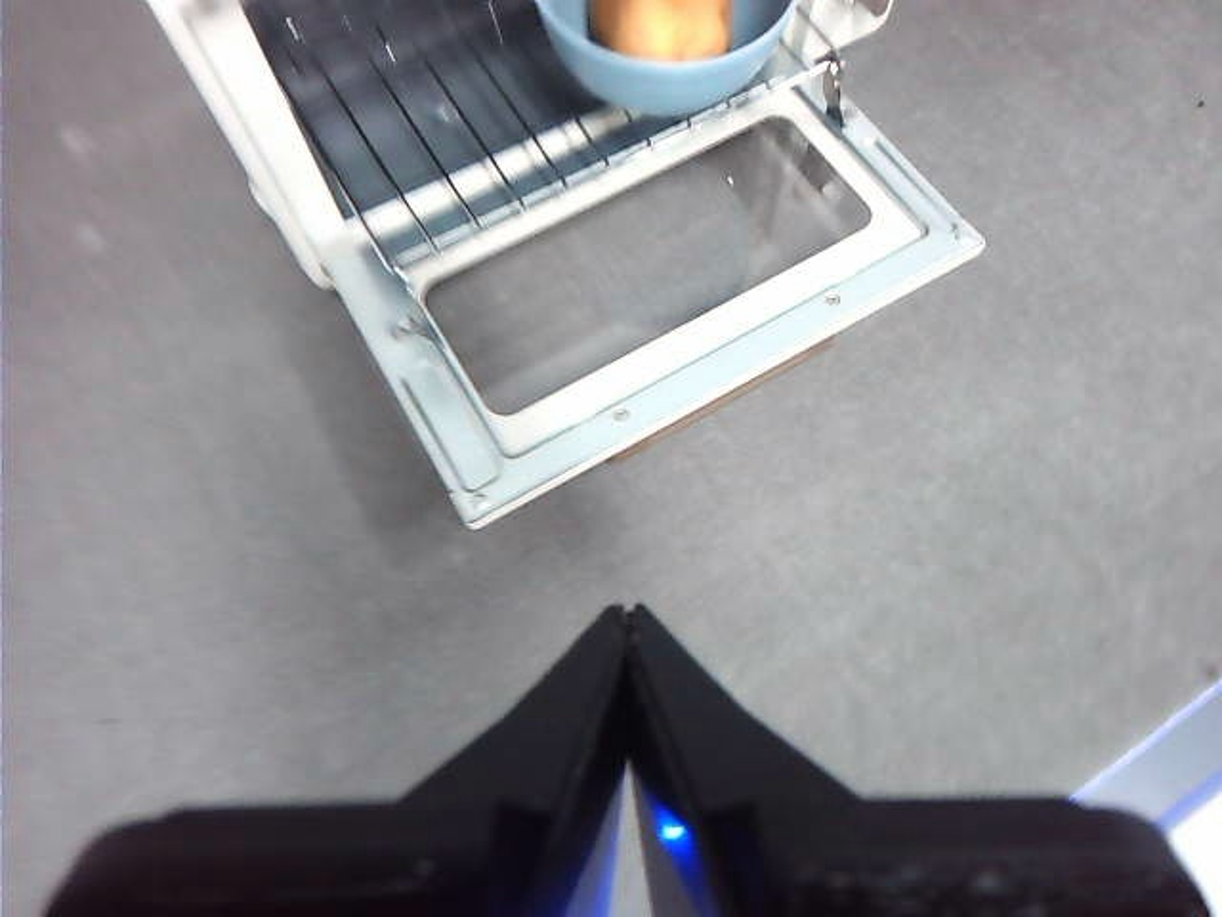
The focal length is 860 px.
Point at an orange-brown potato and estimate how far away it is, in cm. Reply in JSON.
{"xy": [659, 29], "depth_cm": 40.7}
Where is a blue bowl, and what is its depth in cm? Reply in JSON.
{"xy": [652, 86], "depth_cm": 40.1}
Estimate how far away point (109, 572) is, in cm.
41.4
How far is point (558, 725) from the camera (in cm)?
9.3
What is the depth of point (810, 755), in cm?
38.6
